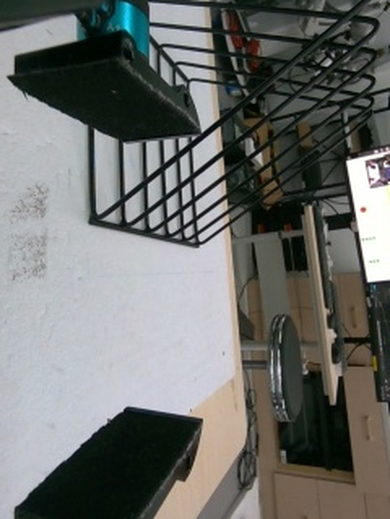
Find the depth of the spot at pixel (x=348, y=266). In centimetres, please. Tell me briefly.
That's 267.1 cm.
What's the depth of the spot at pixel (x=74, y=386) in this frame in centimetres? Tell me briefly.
I'd say 20.1 cm.
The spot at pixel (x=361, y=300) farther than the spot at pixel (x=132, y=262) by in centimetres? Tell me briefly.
Close to 212.5 cm.
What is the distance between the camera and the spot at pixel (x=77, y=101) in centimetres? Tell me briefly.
About 7.5 cm from the camera.
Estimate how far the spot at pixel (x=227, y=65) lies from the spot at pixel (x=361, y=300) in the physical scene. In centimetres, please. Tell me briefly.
Somewhere around 208.2 cm.
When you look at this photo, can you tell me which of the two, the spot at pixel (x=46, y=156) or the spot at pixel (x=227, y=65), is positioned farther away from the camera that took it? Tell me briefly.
The spot at pixel (x=227, y=65), I'd say.
